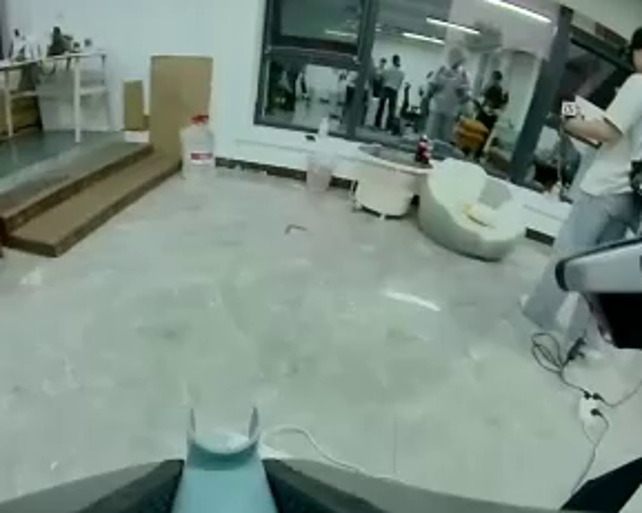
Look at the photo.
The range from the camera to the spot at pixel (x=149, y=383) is 3.1ft.
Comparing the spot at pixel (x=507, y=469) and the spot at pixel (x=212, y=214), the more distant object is the spot at pixel (x=212, y=214).
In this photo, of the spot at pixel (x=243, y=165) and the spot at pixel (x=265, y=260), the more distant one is the spot at pixel (x=243, y=165).
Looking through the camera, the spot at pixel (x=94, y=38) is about 8.1ft away.
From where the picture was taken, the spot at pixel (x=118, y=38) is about 8.2ft away.
